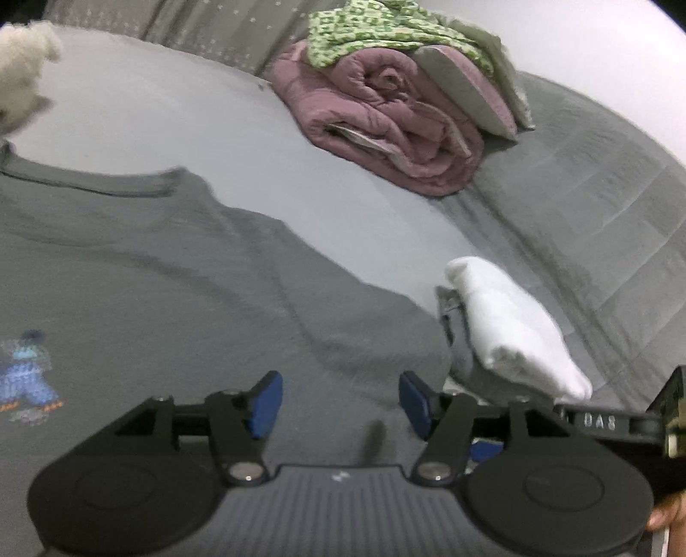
The distance between the camera and pixel <182, 284> comes out to 18.2 cm.
The distance between the camera and the folded white garment at <514, 325> comes out to 28.3 cm.
The distance between the camera and pixel <392, 39> comes out to 54.9 cm.
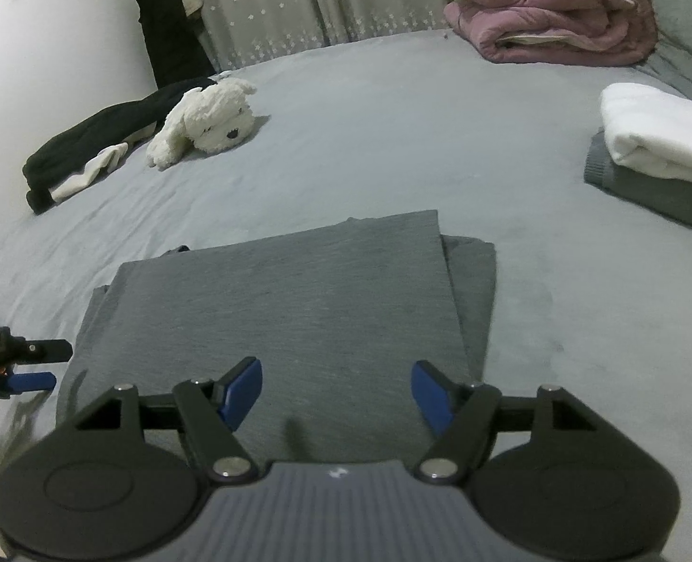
The distance between the camera and the folded grey garment at <285, 307> comes out to 23.9 cm.
The distance between the camera and pixel <549, 141> comes out to 34.3 cm.
The distance between the camera and pixel <374, 334> comes out to 20.5 cm.
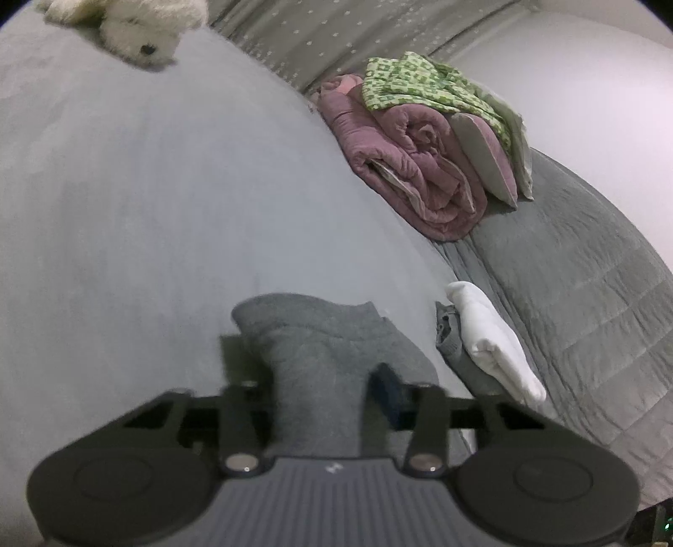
The distance between the camera and the grey bed at <147, 211> comes out to 14.7 cm.
The distance between the camera and pixel <100, 128> comes out to 14.3 cm.
The distance between the camera and pixel <407, 139> comes out to 74.8 cm.
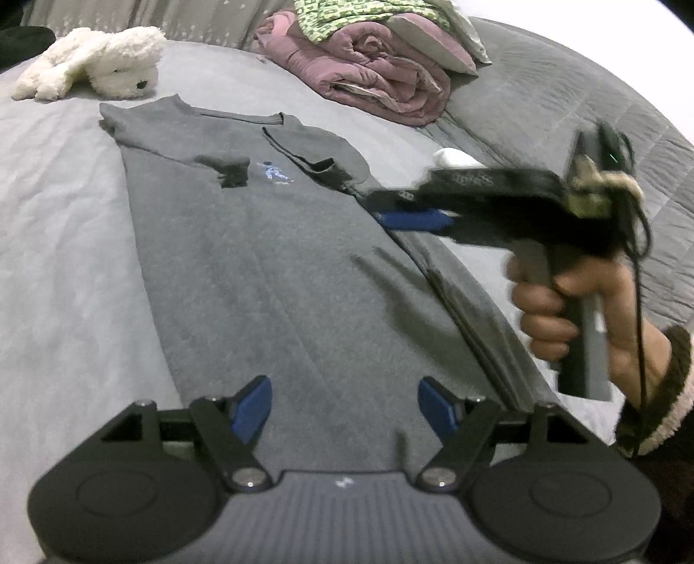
The distance between the camera and the grey shirt at <269, 260> comes out to 22.3 cm.
The distance between the camera and pixel <419, 101> comes out to 92.6 cm.
The distance between the camera and pixel <480, 374> comes out to 25.0 cm.
